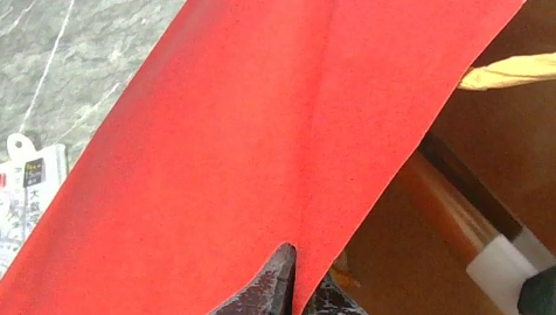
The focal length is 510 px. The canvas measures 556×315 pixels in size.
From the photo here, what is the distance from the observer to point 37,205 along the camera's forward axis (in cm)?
43.4

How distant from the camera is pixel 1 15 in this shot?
52.9 cm

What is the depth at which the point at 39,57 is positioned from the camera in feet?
1.62

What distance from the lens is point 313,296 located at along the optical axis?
9.9 cm

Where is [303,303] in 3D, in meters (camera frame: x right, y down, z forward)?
(0.005, 0.029, 0.097)

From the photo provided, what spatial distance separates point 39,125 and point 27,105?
0.090ft

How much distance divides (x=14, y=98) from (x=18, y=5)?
0.334 ft

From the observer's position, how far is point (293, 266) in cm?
12.0

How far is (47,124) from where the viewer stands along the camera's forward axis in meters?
0.47

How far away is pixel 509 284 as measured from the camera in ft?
0.51

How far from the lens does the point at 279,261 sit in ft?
0.41

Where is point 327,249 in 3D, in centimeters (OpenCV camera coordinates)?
(1.2, 2.3, 12.2)

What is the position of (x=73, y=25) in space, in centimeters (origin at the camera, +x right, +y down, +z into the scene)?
(-18.8, -12.1, 49.1)

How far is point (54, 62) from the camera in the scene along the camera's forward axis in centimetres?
48.5
